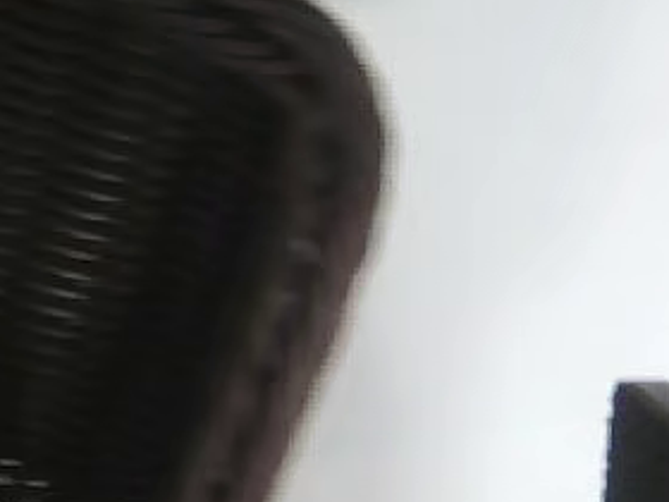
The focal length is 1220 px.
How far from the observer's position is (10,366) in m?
0.29

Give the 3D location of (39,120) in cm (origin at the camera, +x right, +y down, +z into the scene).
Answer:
(-7.0, -3.1, 28.4)

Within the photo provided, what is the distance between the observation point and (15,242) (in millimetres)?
289

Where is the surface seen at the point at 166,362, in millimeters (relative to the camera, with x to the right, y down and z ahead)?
(-41, 27, 296)

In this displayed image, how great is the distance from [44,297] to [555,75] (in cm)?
13.4

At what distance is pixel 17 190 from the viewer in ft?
0.94

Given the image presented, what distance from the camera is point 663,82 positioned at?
0.30m

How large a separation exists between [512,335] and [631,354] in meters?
0.03

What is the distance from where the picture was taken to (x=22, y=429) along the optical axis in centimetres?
29.6

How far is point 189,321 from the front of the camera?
0.29 metres

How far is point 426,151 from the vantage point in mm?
299

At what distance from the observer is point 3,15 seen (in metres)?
0.28

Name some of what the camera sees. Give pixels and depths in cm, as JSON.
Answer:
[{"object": "basket", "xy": [256, 144], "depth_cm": 28.9}]

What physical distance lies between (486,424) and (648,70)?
0.308 ft

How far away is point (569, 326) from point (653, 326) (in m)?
0.02
